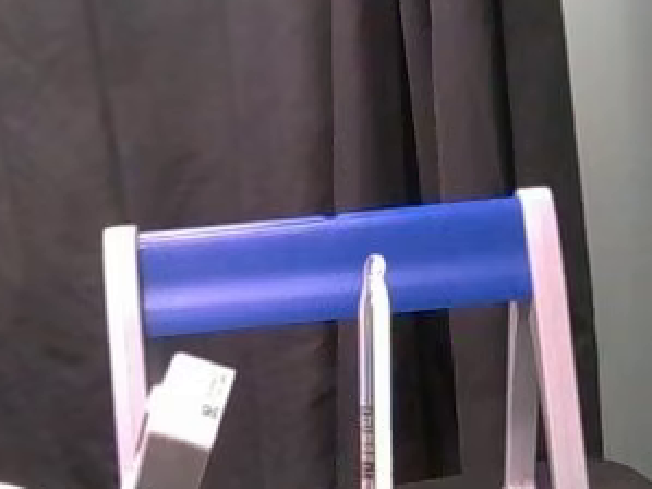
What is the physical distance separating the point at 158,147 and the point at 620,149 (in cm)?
66.3

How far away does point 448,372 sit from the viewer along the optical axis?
1.105m

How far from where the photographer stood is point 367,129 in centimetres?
106.2

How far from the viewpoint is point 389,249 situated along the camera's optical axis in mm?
566

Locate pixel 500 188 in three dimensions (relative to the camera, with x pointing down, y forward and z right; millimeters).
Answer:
(-58, 892, 181)

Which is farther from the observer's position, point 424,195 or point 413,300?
point 424,195

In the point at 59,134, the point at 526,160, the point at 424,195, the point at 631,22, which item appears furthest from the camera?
the point at 59,134

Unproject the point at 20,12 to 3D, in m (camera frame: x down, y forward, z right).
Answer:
(-0.338, 1.245, -0.444)

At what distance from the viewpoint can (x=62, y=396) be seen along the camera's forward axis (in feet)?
4.344

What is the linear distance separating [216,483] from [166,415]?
986 millimetres

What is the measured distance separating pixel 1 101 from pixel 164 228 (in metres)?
0.311

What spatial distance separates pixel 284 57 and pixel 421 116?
25.2 centimetres

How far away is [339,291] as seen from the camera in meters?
0.563

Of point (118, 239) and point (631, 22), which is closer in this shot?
point (118, 239)

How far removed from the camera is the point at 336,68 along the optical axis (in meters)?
1.073

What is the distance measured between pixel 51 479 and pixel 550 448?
100.6 cm

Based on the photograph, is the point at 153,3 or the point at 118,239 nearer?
the point at 118,239

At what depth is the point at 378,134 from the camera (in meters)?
1.065

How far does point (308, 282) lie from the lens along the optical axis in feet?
1.844

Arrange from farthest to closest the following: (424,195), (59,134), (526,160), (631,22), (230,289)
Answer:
(59,134)
(631,22)
(424,195)
(526,160)
(230,289)

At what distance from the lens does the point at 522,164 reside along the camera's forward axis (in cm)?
89.3

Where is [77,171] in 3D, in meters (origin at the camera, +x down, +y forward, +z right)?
(-0.108, 1.266, -0.367)

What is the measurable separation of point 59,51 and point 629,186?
841mm
